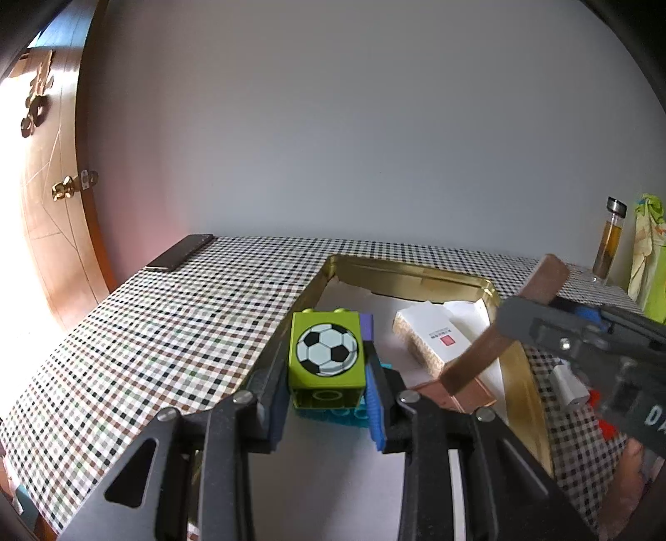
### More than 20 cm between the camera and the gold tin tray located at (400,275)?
Yes.

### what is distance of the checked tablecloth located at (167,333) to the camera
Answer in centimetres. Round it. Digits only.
25

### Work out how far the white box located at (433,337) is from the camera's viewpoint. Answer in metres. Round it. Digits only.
0.20

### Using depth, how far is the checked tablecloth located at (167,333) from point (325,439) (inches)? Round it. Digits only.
8

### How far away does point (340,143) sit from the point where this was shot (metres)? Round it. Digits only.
0.42

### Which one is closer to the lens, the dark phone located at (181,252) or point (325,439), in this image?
point (325,439)

